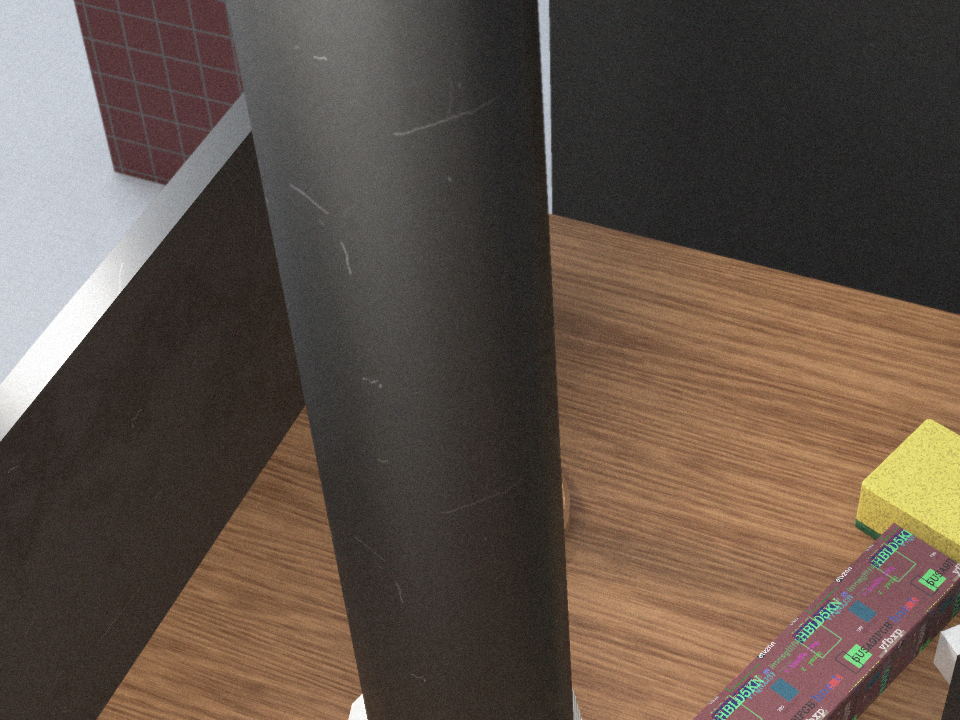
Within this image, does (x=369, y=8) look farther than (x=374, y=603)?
No

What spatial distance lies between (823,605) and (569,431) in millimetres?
211

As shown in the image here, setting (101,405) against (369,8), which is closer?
(369,8)

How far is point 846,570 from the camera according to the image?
97.1 centimetres

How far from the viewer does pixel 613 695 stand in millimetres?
966

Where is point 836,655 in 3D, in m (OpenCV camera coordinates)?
(0.184, 0.152, 0.933)

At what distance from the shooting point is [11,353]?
232.7 centimetres

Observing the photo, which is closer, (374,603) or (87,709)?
(374,603)

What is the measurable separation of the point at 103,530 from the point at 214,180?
18.8 centimetres

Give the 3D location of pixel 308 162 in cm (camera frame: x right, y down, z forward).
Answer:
(-4.6, -5.3, 48.6)

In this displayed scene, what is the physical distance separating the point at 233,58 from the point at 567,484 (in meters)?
1.383

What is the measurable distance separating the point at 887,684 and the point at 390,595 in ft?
1.407

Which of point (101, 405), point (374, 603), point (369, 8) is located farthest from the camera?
point (101, 405)

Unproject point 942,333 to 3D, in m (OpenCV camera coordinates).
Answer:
(0.293, -0.017, 1.146)

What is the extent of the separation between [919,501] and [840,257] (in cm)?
51.4

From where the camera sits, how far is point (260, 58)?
0.470m

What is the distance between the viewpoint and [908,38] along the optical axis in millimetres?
1317

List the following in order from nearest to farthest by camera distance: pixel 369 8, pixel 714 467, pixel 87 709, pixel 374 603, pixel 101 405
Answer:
pixel 369 8, pixel 374 603, pixel 101 405, pixel 87 709, pixel 714 467

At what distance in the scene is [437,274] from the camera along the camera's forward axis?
50.9 cm

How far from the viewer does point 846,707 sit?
3.029 ft

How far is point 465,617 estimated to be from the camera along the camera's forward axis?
62.2 cm

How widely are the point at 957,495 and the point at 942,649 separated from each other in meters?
0.093

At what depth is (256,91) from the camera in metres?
0.485
